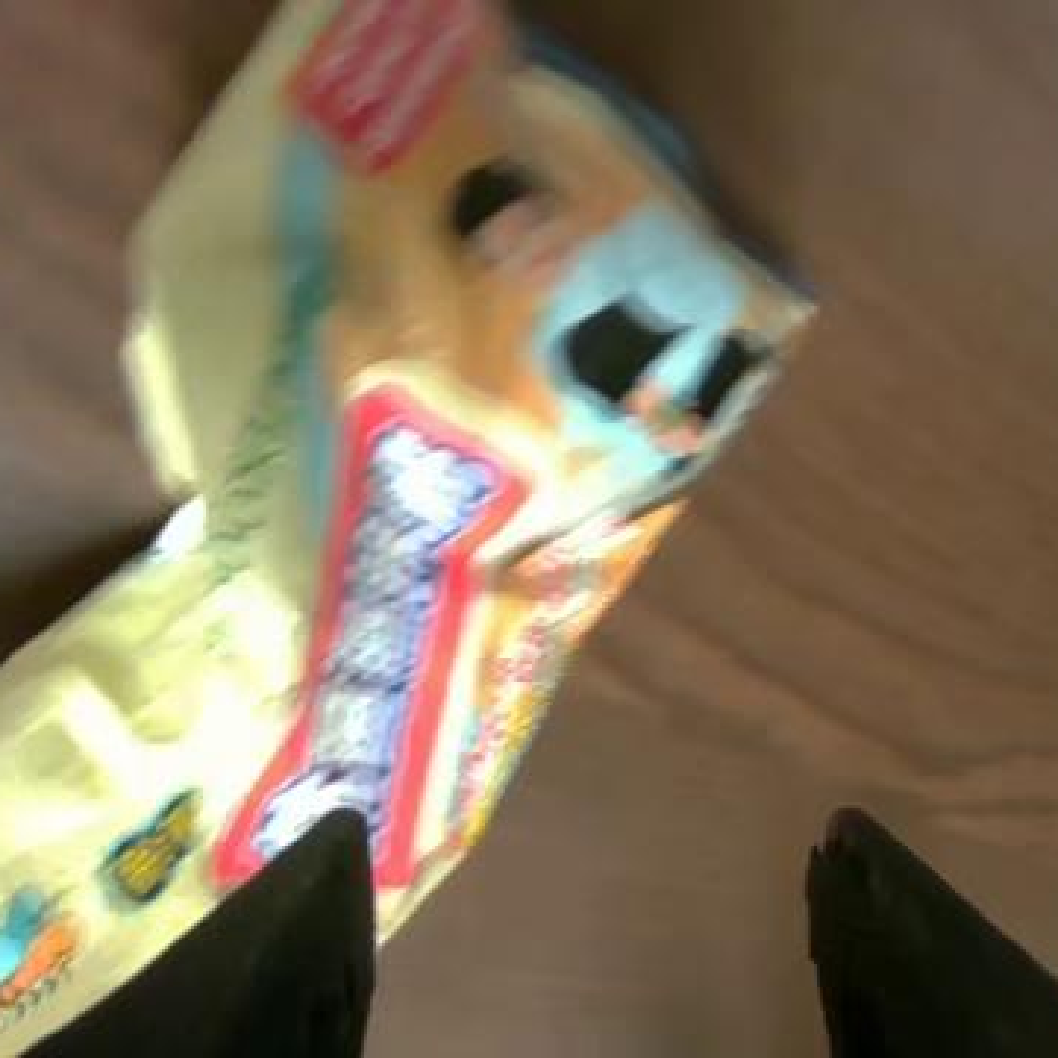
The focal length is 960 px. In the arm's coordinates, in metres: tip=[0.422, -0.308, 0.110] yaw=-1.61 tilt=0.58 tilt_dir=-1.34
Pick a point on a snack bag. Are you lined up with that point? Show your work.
Snack bag: pixel (465, 336)
Where the gripper would land: (330, 612)
Offset right in the image ~ 0.024 m
Offset up in the image ~ 0.044 m
Image right, in the arm's axes = (cos(yaw), sin(yaw)) = (cos(-1.61), sin(-1.61)) = (-0.039, -0.999)
Image up, in the arm's axes = (-sin(yaw), cos(yaw)) = (0.999, -0.039)
Move = offset right * image right + offset up * image up = 0.024 * (-0.039, -0.999) + 0.044 * (0.999, -0.039) = (0.043, -0.026) m
New position = tip + move = (0.422, -0.308) + (0.043, -0.026) = (0.465, -0.334) m
Distance to move = sqrt(0.043**2 + (-0.026)**2) = 0.050 m
Lined up (within 0.02 m)? 0.050 >= 0.02, so no
